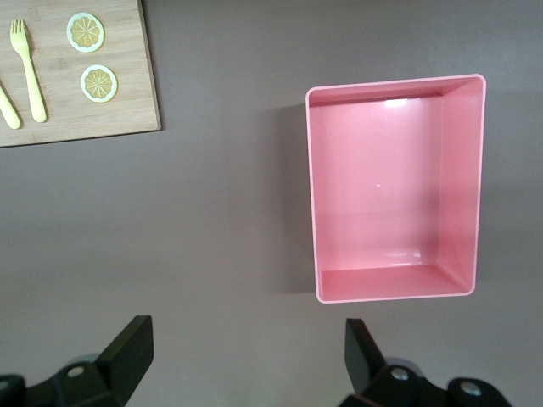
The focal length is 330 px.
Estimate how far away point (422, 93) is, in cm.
53.1
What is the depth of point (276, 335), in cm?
63.3
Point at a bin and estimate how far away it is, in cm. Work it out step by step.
Location: (395, 293)
Endpoints: (311, 194), (480, 184)
Apparent span = sqrt((480 - 311)^2 + (194 - 184)^2) = 169 px
Actual span ≈ 25.5 cm
Distance = focal length * actual span / apparent span = 330 * 25.5 / 169 = 49.8 cm
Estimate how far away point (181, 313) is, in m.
0.63
